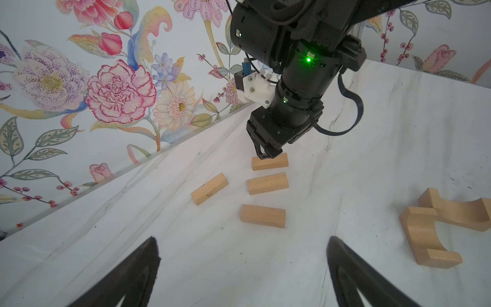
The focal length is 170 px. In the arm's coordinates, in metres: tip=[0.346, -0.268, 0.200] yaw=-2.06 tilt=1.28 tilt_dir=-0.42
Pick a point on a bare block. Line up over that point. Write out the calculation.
Bare block: pixel (219, 182)
Spot straight below the gripper: (274, 301)
Gap right in the image ≈ -0.088 m
Gap up in the image ≈ 0.178 m
Image right, in the arm's axes = (cos(yaw), sin(yaw)) = (cos(-2.06), sin(-2.06)) = (-0.470, -0.883)
Image up, in the arm's axes = (-sin(yaw), cos(yaw)) = (0.883, -0.470)
Move = gap right · image right + gap up · image up = -0.088 · (-0.470, -0.883) + 0.178 · (0.883, -0.470) = (0.199, -0.006) m
Target = tip + move = (0.346, -0.268) + (0.199, -0.006) = (0.545, -0.274) m
Distance to move = √(0.199² + (-0.006)²) = 0.199 m
Lined up to begin with (within 0.02 m)? 0.199 ≥ 0.02, so no
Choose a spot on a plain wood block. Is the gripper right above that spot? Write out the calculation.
Plain wood block: pixel (273, 182)
Spot straight below the gripper: (274, 301)
Gap right in the image ≈ 0.021 m
Gap up in the image ≈ 0.160 m
Image right, in the arm's axes = (cos(yaw), sin(yaw)) = (cos(-2.06), sin(-2.06)) = (-0.470, -0.883)
Image up, in the arm's axes = (-sin(yaw), cos(yaw)) = (0.883, -0.470)
Move = gap right · image right + gap up · image up = 0.021 · (-0.470, -0.883) + 0.160 · (0.883, -0.470) = (0.131, -0.094) m
Target = tip + move = (0.346, -0.268) + (0.131, -0.094) = (0.477, -0.362) m
Distance to move = √(0.131² + (-0.094)²) = 0.161 m
Lined up (within 0.02 m)? 0.161 ≥ 0.02, so no
